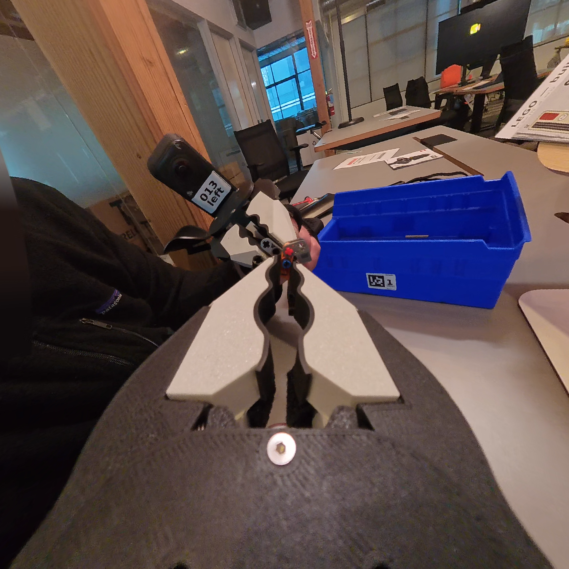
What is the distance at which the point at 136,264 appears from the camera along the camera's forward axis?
1.266 ft

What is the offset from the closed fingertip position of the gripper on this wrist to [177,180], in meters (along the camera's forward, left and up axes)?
(0.083, 0.106, 0.087)

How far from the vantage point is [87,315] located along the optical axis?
0.297m

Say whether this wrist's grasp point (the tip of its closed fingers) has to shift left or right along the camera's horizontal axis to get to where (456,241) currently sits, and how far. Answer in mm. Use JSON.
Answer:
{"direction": "right", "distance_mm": 185}

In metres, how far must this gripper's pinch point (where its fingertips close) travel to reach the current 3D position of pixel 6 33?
3.418

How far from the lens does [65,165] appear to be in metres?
2.238

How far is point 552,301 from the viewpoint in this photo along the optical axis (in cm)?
27.6

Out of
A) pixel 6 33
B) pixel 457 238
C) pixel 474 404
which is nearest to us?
pixel 474 404

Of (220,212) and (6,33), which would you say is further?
(6,33)

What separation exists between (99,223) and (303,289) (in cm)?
39.5

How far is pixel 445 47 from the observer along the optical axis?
4372 mm

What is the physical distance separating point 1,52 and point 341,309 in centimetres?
340.3

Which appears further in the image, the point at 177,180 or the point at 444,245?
the point at 444,245

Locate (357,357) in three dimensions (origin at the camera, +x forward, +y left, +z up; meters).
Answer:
(0.074, -0.023, -0.023)

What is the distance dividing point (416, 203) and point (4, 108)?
10.392 feet

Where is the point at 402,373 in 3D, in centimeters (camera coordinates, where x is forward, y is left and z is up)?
(7.0, -3.5, -2.6)

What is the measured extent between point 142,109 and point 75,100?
15.7cm

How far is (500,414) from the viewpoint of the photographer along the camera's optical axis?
8.22 inches

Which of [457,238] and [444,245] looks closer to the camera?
[444,245]

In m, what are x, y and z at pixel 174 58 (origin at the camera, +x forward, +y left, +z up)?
(3.005, 1.382, 2.841)

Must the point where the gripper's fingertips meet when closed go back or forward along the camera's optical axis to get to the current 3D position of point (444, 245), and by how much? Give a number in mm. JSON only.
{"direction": "forward", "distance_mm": 113}

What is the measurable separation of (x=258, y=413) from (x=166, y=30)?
435.1cm

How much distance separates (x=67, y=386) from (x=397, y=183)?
2.425ft

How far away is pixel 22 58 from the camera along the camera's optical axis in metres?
1.968

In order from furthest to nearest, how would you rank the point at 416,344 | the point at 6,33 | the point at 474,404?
1. the point at 6,33
2. the point at 416,344
3. the point at 474,404

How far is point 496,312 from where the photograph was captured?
0.290 meters

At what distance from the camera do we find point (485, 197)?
1.253 ft
